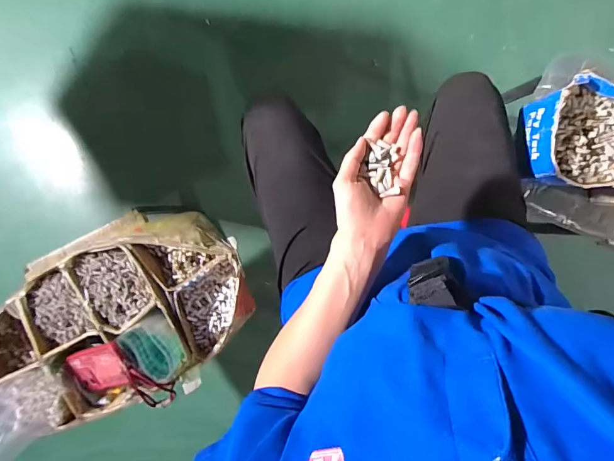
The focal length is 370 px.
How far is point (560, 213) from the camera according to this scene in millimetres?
678

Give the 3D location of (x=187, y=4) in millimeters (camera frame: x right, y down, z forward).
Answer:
(-363, -688, 1089)

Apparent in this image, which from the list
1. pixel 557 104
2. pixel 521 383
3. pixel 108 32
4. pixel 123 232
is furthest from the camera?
pixel 108 32

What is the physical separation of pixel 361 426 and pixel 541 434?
0.325 feet

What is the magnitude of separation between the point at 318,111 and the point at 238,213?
44.2 centimetres

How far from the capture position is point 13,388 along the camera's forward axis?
2.250 ft

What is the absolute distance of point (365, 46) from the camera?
1.07 metres

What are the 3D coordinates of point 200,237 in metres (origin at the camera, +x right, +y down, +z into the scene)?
(-0.208, 0.012, 0.707)

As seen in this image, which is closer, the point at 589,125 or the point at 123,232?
the point at 589,125

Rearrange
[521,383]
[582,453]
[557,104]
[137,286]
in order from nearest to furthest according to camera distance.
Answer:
1. [582,453]
2. [521,383]
3. [557,104]
4. [137,286]

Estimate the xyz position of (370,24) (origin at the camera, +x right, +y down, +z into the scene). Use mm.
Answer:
(181, -589, 1046)

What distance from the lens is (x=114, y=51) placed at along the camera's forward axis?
39.54 inches

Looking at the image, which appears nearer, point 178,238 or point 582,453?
point 582,453

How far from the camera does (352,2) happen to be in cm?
105.1

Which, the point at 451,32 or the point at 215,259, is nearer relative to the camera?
the point at 215,259

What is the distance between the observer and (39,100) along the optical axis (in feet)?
6.04

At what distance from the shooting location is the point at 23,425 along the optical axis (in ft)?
2.20

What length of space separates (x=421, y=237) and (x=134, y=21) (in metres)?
1.08

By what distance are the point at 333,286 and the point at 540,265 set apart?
0.30 m

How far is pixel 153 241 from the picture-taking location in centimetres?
66.4

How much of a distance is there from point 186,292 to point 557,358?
0.60m

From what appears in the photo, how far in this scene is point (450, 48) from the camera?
1027 millimetres

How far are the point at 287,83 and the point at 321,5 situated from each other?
0.778 ft
